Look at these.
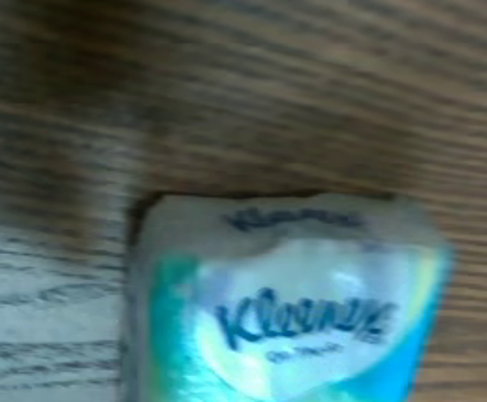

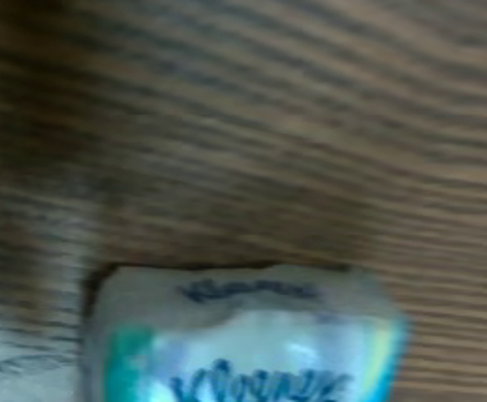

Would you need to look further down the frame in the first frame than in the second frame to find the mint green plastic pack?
no
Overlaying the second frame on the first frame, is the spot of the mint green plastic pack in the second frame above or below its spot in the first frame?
below
